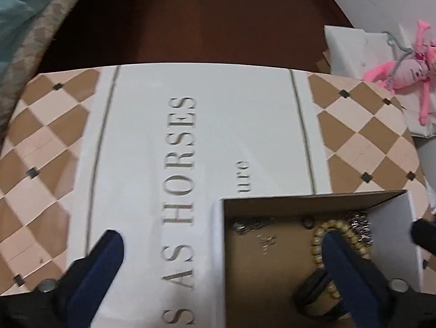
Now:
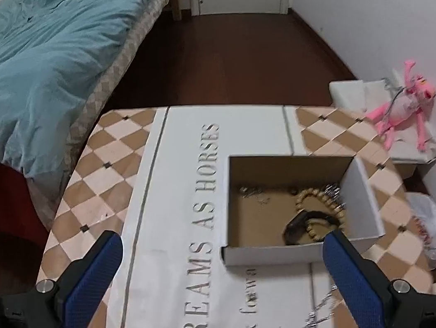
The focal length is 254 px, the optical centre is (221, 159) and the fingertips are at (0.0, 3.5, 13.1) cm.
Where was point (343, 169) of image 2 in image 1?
[381, 200]
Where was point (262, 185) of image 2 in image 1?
[266, 217]
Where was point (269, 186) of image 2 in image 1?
[274, 217]
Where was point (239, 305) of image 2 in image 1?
out of view
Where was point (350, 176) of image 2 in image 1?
[391, 212]
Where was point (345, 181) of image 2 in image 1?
[379, 212]
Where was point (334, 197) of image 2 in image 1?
[362, 231]
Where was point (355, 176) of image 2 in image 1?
[399, 214]
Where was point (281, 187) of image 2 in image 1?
[291, 217]
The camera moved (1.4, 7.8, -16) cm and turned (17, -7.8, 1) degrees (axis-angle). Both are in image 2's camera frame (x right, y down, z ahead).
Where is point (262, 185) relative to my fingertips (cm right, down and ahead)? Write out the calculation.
Same point in image 1: (266, 217)
Lens distortion: small
Without the rotation = (266, 217) rotated by (-17, 7.8, -1) degrees = (313, 308)
Disparity in y = 308 − 185 = 123 px
Pixels from centre = 308 − 159 = 149 px
Depth = (focal length × move down − pixels from centre × move ahead) / disparity = (254 × 7.8 − 149 × (-16)) / 123 = (1981.2 − (-2384)) / 123 = 4365.2 / 123 = 35.5 cm
Right of the camera ≈ 5.9 cm
Down from the camera ≈ 3.6 cm
From the fingertips = (right, down, depth) − fingertips = (5.9, 3.6, 35.5) − (0.0, 3.5, 13.1) = (5.9, 0.1, 22.4) cm
Would the fingertips close on that exact spot? no
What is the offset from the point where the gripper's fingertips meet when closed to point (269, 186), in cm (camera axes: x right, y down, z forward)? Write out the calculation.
Same point in image 1: (274, 217)
Lens distortion: small
Without the rotation = (274, 217) rotated by (-17, 7.8, -1) degrees = (323, 308)
Disparity in y = 308 − 186 = 122 px
Pixels from centre = 308 − 159 = 149 px
Depth = (focal length × move down − pixels from centre × move ahead) / disparity = (254 × 7.8 − 149 × (-16)) / 122 = (1981.2 − (-2384)) / 122 = 4365.2 / 122 = 35.8 cm
Right of the camera = (x − centre x) × depth / focal length = (269 − 221) × 35.8 / 254 = 6.8 cm
Down from the camera = (y − centre y) × depth / focal length = (186 − 159) × 35.8 / 254 = 3.8 cm
From the fingertips = (right, down, depth) − fingertips = (6.8, 3.8, 35.8) − (0.0, 3.5, 13.1) = (6.8, 0.3, 22.7) cm
Would the fingertips close on that exact spot? no
